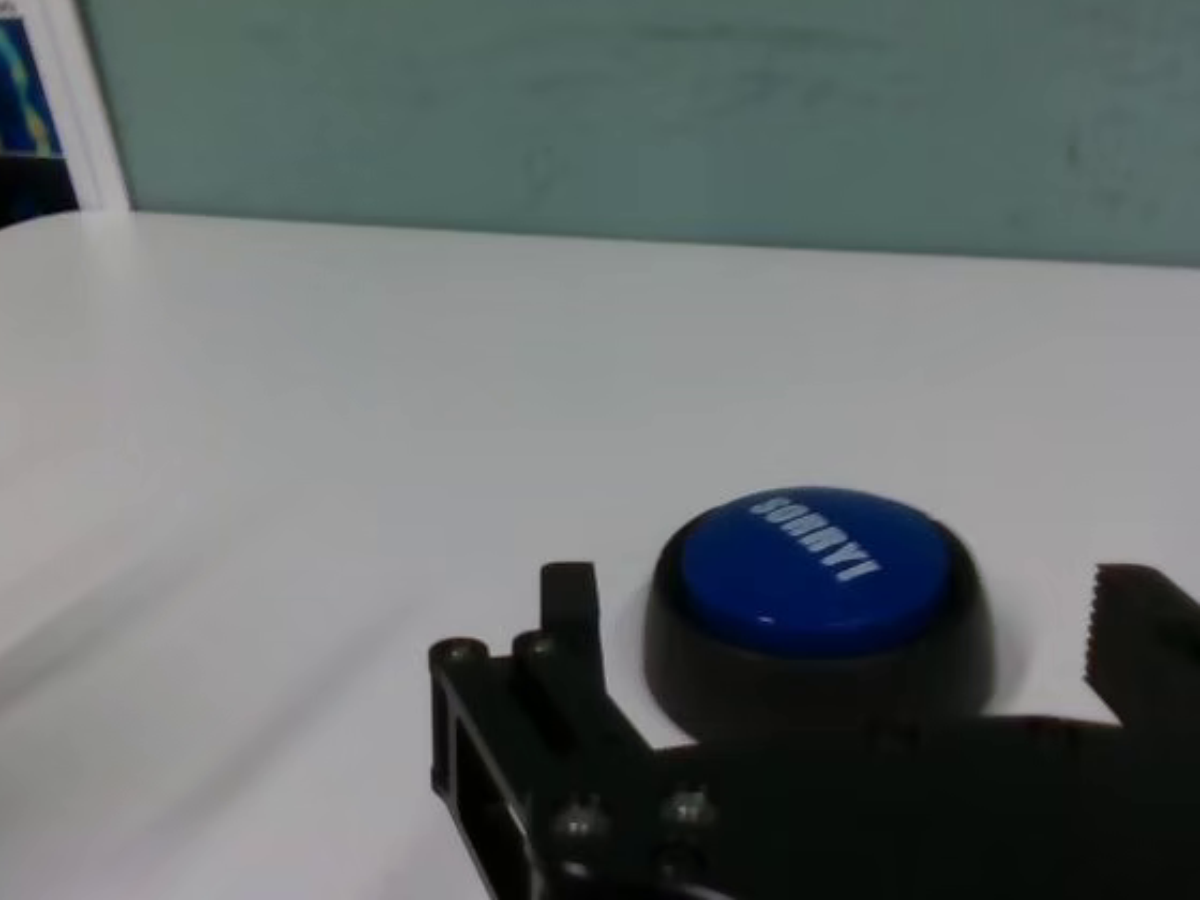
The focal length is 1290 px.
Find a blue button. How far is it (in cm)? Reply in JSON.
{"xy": [793, 573], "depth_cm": 30.5}
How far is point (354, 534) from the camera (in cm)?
43.0
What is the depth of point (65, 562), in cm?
43.4
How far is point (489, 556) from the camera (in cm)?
40.8
